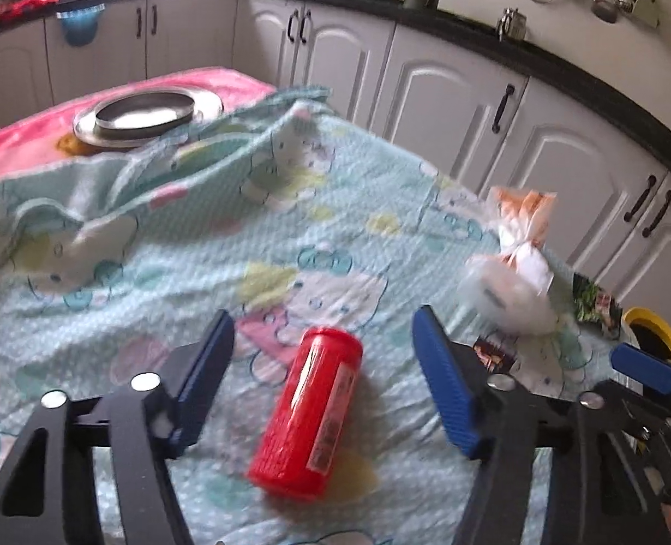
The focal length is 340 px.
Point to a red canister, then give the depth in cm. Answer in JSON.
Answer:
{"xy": [306, 412], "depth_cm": 14.4}

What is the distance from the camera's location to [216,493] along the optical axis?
0.124 metres

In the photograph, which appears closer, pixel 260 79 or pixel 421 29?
pixel 421 29

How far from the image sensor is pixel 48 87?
0.727m

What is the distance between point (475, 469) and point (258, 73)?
1443mm

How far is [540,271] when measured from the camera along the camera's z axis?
8.06 inches

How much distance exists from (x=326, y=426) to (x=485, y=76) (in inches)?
31.88

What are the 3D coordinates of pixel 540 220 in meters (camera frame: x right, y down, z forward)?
(0.188, -0.042, 0.264)

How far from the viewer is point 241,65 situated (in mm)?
1230

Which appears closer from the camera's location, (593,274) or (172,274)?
(172,274)

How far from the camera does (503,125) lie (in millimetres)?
672

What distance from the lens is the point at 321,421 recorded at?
143 millimetres

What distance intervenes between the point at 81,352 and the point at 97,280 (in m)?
0.057

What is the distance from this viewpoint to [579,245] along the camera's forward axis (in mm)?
661

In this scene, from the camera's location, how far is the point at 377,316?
223 mm

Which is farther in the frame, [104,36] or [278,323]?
[104,36]

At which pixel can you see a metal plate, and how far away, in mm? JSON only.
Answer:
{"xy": [145, 115], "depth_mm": 349}

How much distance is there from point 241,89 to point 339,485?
1.720 ft

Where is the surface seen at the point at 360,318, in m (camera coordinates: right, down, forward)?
(0.016, 0.030, 0.219)

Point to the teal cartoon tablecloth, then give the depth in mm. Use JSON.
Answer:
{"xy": [129, 270], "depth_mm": 190}
